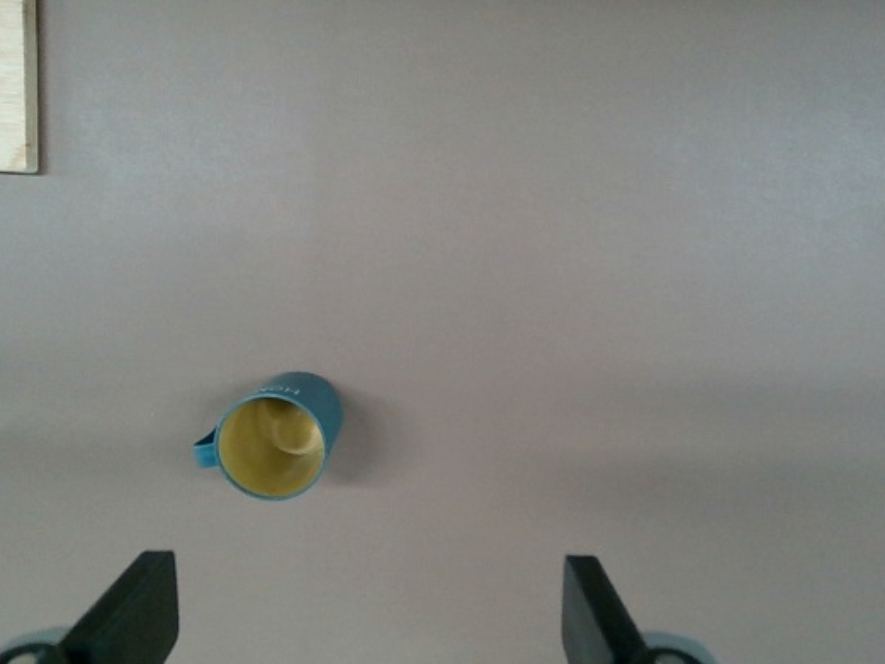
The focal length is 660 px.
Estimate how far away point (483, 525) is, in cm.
57.5
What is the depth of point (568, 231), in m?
0.538
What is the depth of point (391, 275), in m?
0.548
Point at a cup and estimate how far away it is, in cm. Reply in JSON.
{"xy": [270, 445], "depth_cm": 56.0}
